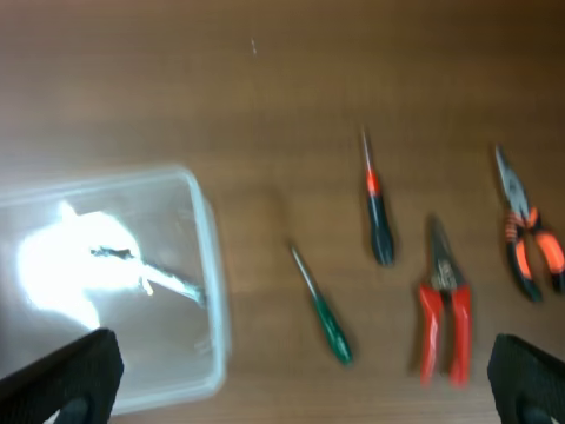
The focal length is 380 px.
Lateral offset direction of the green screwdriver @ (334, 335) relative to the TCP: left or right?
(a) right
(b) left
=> a
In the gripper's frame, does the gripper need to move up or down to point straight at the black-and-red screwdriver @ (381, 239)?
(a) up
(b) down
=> b
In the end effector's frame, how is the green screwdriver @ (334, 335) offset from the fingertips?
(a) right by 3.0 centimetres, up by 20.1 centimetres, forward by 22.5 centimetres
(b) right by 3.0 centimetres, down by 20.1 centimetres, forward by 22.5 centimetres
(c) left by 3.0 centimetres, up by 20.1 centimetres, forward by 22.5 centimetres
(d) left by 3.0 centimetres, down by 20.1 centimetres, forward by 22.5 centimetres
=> b
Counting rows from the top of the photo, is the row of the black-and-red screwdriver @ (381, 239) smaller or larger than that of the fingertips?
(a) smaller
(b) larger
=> a
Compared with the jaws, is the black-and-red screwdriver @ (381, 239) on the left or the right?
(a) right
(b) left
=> a
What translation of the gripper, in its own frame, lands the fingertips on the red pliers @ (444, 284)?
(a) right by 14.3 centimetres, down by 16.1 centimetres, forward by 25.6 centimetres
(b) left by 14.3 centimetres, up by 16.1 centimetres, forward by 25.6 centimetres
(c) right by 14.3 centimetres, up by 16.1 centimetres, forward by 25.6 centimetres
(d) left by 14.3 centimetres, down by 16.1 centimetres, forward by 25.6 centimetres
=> a
